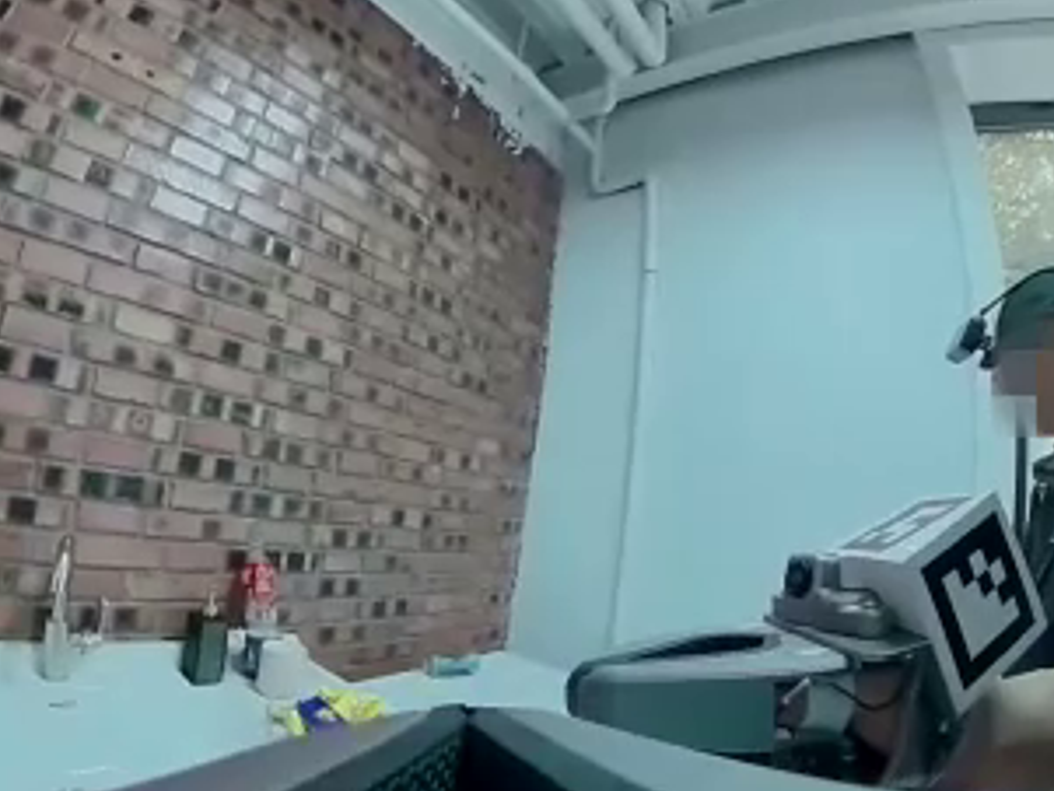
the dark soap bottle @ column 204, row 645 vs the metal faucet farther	dark soap bottle
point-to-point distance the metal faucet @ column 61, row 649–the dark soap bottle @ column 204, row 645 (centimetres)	25.4
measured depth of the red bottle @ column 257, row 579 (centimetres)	99.5
